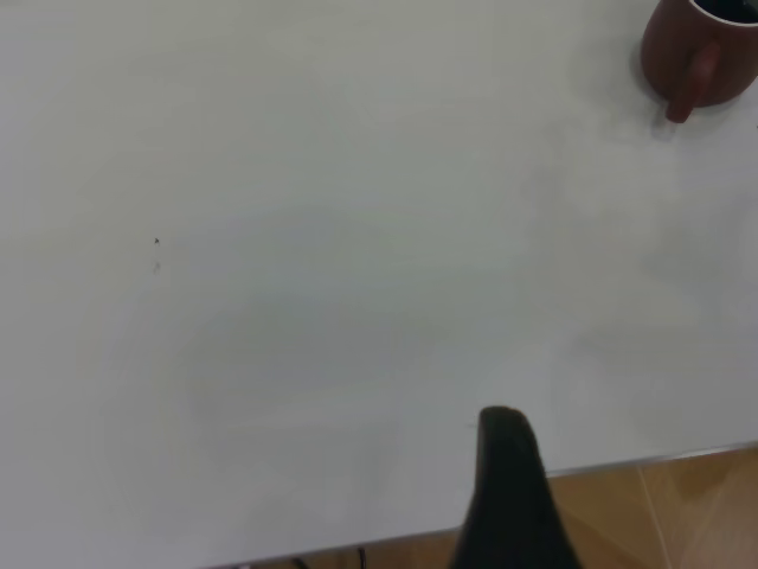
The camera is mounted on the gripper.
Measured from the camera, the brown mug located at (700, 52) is 53 cm away.
